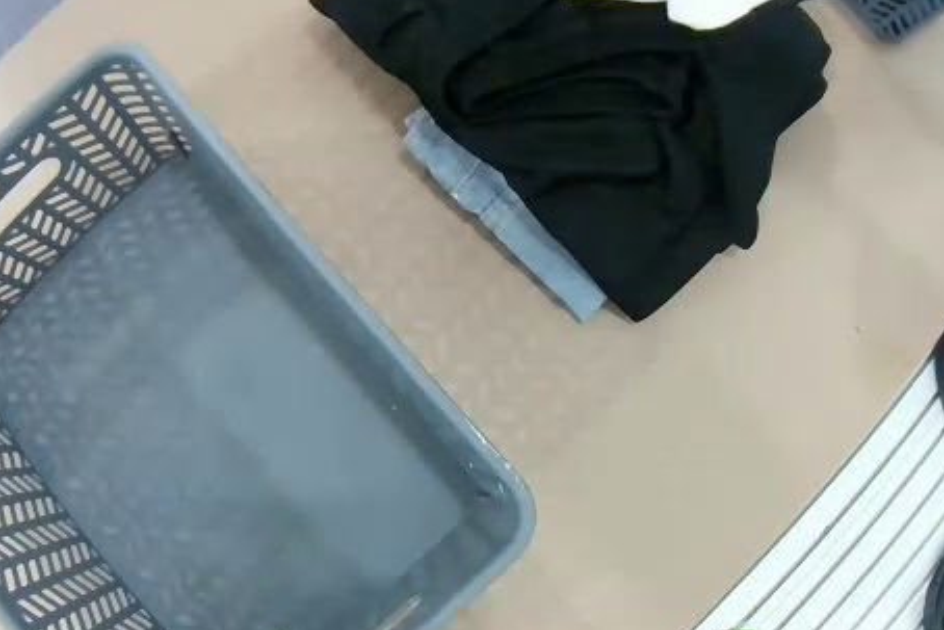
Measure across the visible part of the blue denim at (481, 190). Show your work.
Real size ≈ 15.5 cm
Opposite edges: (408, 117), (598, 307)
Apparent size = √((598 − 408)² + (307 − 117)²) = 269 px
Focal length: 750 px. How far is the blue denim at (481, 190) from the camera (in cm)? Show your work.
Depth = focal length × real size / apparent size = 750 × 15.5 / 269 = 43.2 cm
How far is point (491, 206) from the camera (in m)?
0.409
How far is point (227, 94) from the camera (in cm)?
42.1
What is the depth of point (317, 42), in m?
0.425
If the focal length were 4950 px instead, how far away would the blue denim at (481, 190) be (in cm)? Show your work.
Depth = focal length × real size / apparent size = 4950 × 15.5 / 269 = 285.2 cm
